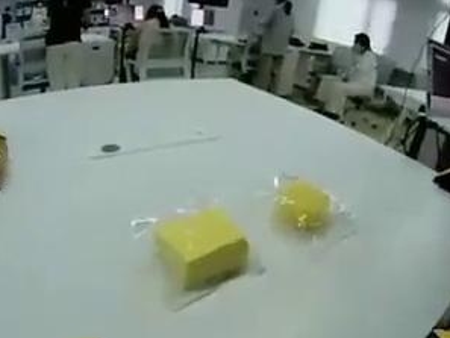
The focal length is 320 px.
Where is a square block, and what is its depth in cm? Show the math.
Location: (199, 246)
Edges: (159, 262), (245, 235)
Size in the image = √((245 − 159)² + (262 − 235)²) = 90 px
Physical size ≈ 10.3 cm
Distance from the camera = focal length × physical size ÷ size in the image = 320 × 10.3 ÷ 90 = 36.6 cm
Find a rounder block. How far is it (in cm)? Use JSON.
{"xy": [302, 205], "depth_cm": 45.2}
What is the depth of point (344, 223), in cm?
49.6
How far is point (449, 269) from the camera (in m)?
0.429
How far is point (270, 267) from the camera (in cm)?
38.5
